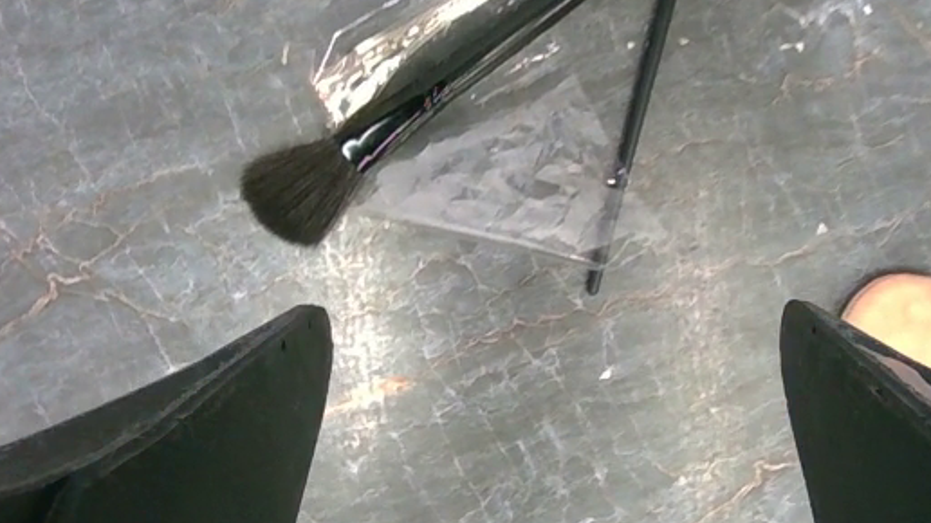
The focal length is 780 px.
Prompt: If the two objects switched spots, which would shift right in the camera's view, the thin brush located at <643, 78> or the big black brush located at <453, 78>?
Response: the big black brush

Prompt: If a plate must go to the left of both the thin brush located at <643, 78> and the big black brush located at <453, 78> in the image, which one must it go beside, the thin brush located at <643, 78> or the big black brush located at <453, 78>?
Response: the big black brush

